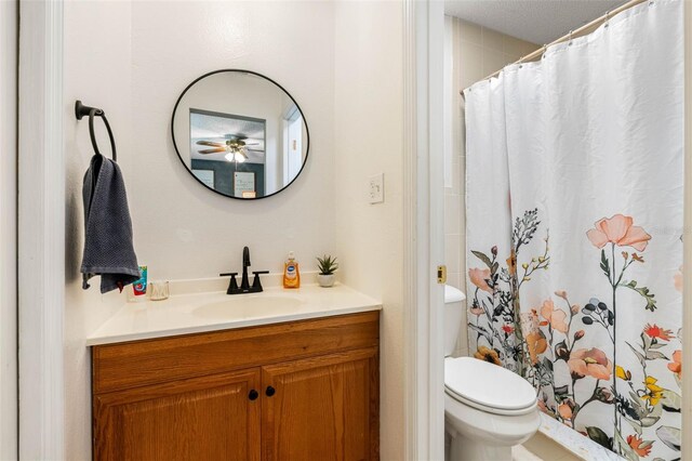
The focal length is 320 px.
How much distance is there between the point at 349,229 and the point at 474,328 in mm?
1101

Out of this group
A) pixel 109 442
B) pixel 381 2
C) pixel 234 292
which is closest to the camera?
pixel 109 442

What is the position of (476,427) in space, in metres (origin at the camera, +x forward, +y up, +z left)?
(1.18, -0.73, -0.48)

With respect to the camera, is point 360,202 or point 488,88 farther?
point 488,88

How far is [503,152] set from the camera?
1809 mm

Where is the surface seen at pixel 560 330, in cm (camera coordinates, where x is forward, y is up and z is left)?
(156, -49, -105)

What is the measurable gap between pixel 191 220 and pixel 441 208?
3.63 ft

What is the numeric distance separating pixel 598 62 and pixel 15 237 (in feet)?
6.84

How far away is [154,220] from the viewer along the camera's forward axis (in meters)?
1.40

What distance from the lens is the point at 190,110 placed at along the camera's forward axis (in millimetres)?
1463

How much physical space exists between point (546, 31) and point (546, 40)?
11 cm

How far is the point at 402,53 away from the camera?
1.06m

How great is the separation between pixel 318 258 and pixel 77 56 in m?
1.17

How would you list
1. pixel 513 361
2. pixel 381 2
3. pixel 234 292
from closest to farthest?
1. pixel 381 2
2. pixel 234 292
3. pixel 513 361

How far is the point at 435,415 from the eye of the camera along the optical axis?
3.47ft

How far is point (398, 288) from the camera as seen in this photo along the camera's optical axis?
1121 millimetres

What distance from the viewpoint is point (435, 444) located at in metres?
1.07

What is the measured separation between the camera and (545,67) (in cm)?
161

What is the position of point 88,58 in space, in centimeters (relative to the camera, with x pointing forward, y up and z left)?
(92, 50, 75)

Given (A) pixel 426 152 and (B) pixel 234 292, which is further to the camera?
(B) pixel 234 292

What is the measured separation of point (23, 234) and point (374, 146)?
3.45ft

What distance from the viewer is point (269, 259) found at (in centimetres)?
159

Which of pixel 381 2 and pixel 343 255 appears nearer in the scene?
pixel 381 2
